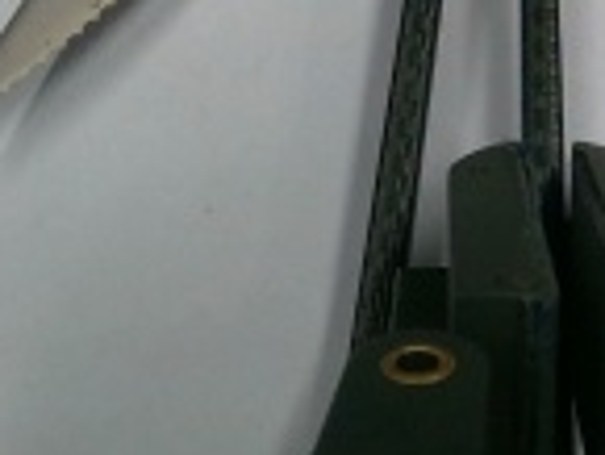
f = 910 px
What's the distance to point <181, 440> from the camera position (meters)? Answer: 0.11 m
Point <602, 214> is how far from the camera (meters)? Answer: 0.08 m
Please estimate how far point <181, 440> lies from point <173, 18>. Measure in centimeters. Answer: 6 cm
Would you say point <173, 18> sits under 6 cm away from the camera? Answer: No
